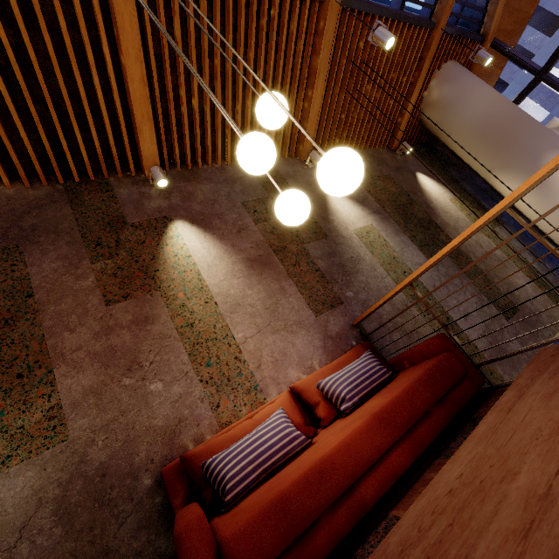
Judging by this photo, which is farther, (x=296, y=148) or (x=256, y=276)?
(x=296, y=148)

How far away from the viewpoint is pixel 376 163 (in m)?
5.86

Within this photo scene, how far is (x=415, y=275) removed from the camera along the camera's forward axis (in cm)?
256

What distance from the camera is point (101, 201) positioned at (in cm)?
337

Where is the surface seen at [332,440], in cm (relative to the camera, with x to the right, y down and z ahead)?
(33, 100, 174)

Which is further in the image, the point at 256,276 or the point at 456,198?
the point at 456,198

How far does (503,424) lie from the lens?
1.08 meters

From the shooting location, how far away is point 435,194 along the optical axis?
233 inches

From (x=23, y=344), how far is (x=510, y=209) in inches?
154

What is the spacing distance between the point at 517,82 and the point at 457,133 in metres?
24.9

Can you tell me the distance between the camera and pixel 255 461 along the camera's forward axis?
5.92 feet

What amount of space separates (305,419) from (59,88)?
166 inches

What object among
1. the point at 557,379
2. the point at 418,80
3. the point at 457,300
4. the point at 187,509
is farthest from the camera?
the point at 418,80

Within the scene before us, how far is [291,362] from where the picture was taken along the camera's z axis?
2988 millimetres

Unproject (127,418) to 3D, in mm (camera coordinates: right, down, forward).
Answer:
(-1253, 1152, 2311)

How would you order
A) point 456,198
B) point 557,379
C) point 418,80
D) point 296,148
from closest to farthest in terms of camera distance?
1. point 557,379
2. point 296,148
3. point 418,80
4. point 456,198

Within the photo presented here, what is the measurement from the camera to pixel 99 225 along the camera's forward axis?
3.18 meters

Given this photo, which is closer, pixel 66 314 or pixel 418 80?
pixel 66 314

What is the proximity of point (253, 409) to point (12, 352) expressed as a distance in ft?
6.86

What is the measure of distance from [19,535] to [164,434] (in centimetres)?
97

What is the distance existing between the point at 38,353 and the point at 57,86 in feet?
9.06

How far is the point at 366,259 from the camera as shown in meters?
4.19

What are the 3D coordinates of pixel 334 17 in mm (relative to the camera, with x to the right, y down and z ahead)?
(757, -3639, 3875)
